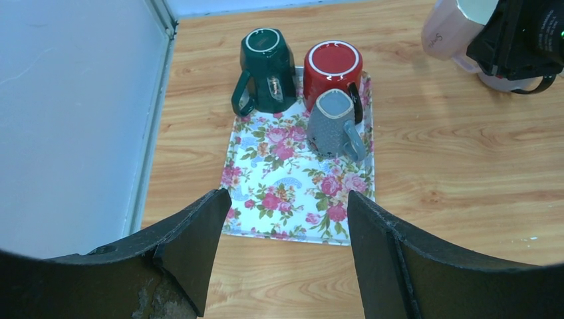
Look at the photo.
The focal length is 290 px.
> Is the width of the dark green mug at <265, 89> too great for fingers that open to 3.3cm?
Yep
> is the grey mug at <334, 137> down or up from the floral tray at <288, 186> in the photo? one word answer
Up
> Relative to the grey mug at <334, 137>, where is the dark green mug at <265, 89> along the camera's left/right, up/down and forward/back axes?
Left by 9.5cm, up by 7.6cm and forward by 4.6cm
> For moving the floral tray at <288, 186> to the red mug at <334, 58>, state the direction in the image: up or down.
Up
